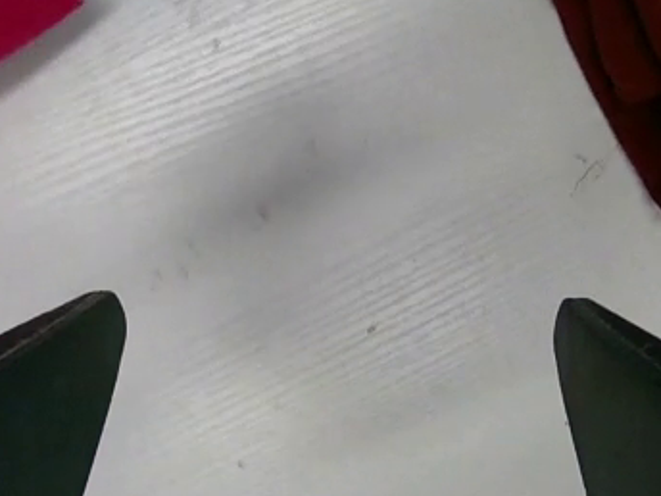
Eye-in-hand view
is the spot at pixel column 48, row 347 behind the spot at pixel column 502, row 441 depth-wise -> no
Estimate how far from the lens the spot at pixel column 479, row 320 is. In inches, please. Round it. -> approx. 12 inches
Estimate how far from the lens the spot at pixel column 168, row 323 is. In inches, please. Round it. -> approx. 11 inches
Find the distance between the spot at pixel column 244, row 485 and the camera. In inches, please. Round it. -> approx. 12 inches
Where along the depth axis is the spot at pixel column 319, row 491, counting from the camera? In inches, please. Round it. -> approx. 12 inches
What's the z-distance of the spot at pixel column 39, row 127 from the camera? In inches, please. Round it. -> approx. 11 inches
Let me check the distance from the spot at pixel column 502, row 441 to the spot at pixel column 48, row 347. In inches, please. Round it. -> approx. 9 inches
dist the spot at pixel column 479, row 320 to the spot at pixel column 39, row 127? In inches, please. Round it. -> approx. 7 inches
